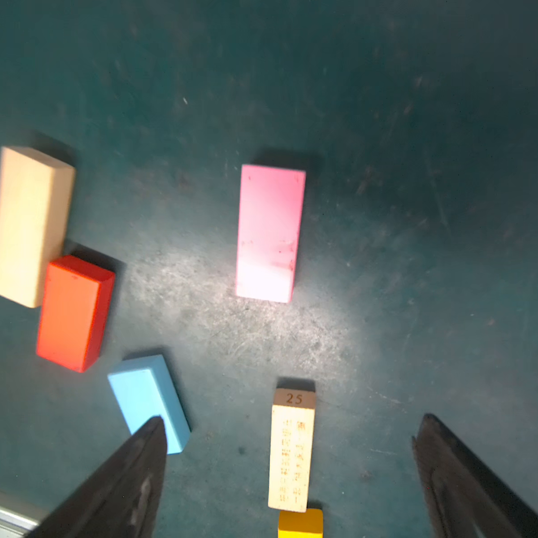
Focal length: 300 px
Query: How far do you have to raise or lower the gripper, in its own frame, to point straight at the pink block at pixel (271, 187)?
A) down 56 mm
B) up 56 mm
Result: B) up 56 mm
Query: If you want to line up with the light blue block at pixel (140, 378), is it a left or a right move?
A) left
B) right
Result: A) left
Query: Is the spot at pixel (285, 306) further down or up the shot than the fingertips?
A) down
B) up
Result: B) up
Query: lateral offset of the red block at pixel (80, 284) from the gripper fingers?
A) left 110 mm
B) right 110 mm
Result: A) left 110 mm
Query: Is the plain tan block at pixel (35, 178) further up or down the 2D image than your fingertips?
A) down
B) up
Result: B) up
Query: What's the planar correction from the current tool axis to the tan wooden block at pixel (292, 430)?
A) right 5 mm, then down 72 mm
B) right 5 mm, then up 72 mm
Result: A) right 5 mm, then down 72 mm
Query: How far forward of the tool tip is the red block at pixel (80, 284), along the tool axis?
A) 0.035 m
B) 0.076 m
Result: B) 0.076 m
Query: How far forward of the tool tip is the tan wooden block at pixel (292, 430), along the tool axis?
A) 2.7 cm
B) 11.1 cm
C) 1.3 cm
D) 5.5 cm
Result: D) 5.5 cm
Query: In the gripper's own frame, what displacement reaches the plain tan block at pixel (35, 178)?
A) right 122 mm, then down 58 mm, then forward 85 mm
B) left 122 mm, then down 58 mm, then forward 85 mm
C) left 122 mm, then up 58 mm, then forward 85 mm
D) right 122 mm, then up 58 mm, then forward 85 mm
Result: C) left 122 mm, then up 58 mm, then forward 85 mm
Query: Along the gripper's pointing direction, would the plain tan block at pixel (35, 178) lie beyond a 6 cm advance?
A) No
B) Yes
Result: B) Yes
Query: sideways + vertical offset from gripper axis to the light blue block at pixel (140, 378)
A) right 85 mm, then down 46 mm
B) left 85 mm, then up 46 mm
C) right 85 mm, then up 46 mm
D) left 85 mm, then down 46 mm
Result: D) left 85 mm, then down 46 mm
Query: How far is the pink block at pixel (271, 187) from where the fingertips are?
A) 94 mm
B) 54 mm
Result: A) 94 mm
